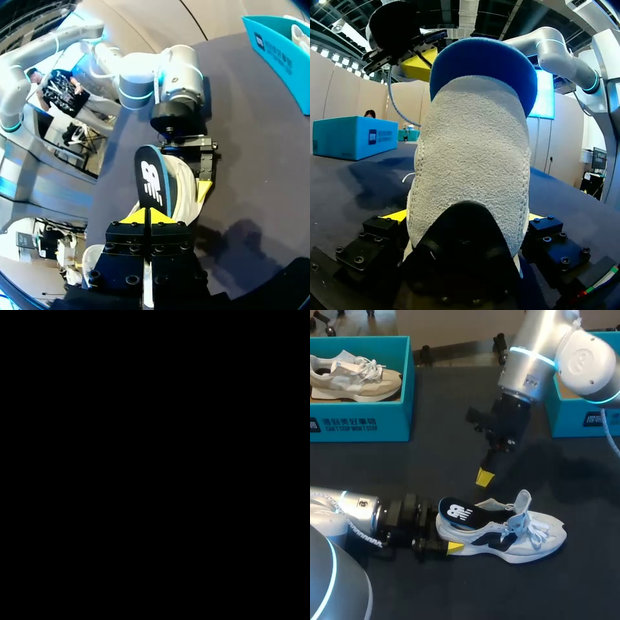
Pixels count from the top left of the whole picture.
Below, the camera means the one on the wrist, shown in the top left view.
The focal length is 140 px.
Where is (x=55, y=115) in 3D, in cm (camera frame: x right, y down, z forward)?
(-191.4, -79.0, 203.0)

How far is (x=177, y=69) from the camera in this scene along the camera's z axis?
25.1 centimetres

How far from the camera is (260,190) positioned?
0.176 m

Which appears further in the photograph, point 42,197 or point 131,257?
point 42,197

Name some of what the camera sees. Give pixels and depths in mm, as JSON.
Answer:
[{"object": "insole", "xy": [150, 177], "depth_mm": 179}]

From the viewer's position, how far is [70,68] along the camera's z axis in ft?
4.585

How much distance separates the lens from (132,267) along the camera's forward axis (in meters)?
0.052

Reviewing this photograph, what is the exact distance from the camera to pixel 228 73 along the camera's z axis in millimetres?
320

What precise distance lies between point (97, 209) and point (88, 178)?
0.479 meters

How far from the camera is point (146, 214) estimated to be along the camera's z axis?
4.22 inches

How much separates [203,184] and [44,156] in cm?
72.7

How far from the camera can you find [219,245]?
17.6 centimetres

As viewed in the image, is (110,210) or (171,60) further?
(110,210)

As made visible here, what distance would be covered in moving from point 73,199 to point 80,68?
2165 millimetres

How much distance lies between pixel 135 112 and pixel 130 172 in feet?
0.830

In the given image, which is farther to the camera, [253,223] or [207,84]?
[207,84]

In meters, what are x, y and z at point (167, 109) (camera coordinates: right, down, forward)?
(0.018, -0.067, 0.192)

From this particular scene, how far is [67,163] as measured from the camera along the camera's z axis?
0.704m
